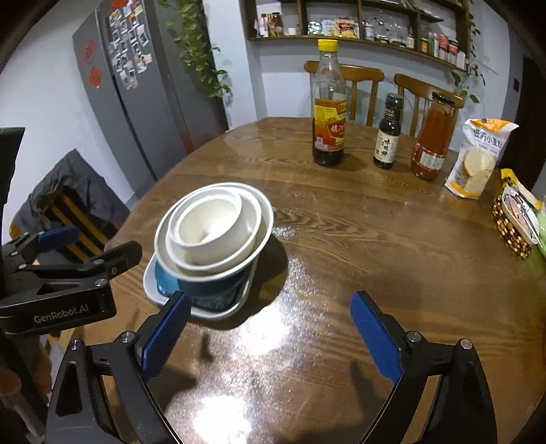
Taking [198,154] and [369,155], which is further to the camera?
[198,154]

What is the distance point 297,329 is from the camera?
21.2 cm

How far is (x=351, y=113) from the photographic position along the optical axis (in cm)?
101.2

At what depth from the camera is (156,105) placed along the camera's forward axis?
86.3cm

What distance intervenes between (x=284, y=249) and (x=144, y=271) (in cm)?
21.6

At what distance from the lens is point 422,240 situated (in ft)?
0.860

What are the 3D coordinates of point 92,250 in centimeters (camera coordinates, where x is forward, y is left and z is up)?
(66.0, 76.7, -7.1)

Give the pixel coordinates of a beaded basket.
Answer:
[515,222]

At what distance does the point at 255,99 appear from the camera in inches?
46.01

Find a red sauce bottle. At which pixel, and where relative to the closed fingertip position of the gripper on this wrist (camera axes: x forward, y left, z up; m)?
(432, 140), offset (0.153, -0.303, 0.213)

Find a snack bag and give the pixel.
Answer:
(478, 157)

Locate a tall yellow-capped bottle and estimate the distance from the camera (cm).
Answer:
(329, 113), 30.0 cm

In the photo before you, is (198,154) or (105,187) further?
(105,187)

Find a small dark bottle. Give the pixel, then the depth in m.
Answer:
(387, 133), 0.318 m

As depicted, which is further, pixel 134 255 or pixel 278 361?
pixel 278 361

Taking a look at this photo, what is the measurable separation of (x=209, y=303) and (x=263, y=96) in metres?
1.447

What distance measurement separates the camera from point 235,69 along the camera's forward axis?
38.99 inches

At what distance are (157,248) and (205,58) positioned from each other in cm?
127.7

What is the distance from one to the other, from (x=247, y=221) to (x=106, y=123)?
5.321 ft

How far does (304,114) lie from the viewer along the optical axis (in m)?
1.278

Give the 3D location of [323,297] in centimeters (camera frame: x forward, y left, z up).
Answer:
(23.3, -6.1, -7.4)

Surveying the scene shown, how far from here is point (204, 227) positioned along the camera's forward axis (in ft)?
0.810
